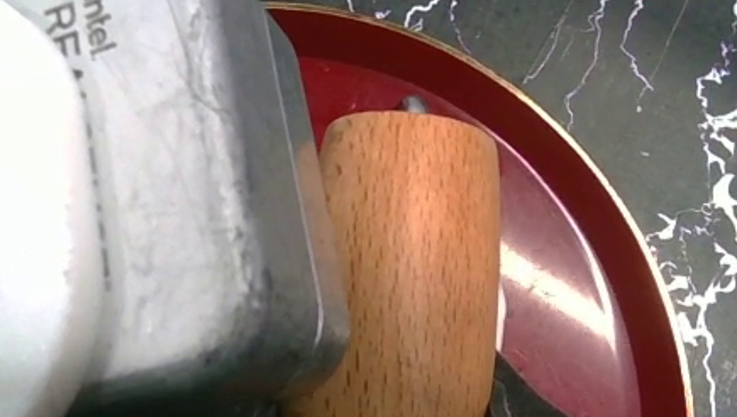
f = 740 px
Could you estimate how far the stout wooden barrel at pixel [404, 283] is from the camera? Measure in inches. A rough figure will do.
4 in

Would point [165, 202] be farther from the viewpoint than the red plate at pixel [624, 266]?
no

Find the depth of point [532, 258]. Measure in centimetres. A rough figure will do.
27 cm

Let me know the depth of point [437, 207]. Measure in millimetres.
112 mm

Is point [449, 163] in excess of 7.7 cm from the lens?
yes

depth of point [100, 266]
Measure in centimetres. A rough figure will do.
5 cm

